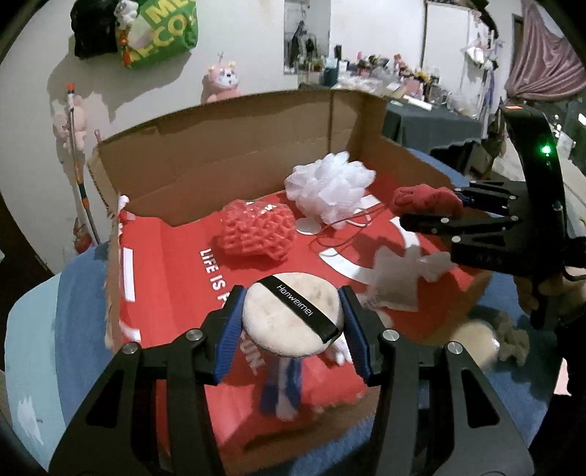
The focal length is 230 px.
- What's the length of the vector from the surface at (463, 107) to the surface at (366, 251) in millimeters?
- 1572 mm.
- the depth at the surface at (219, 147) in millimeters?
- 229 mm.
- Estimate how far from the lens the surface at (215, 313) is. Report lengths in millimeters.
- 93 mm.
- Let me check the distance from the surface at (219, 147) to the surface at (438, 198). Report lengths in millimeters.
- 227 mm.
- Camera distance of the surface at (235, 46) in millimeters?
- 767 mm.
